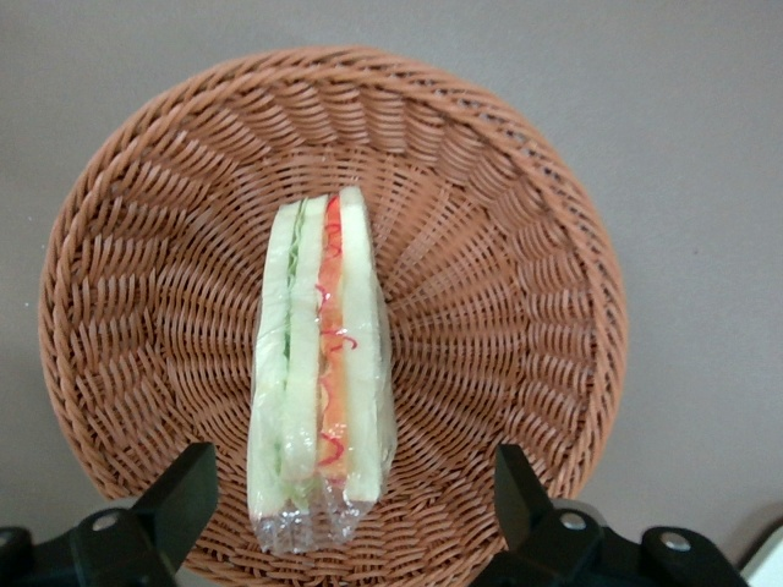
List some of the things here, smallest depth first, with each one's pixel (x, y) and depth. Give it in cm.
wrapped sandwich: [322, 433]; 17.5 cm
brown wicker basket: [499, 273]; 26.9 cm

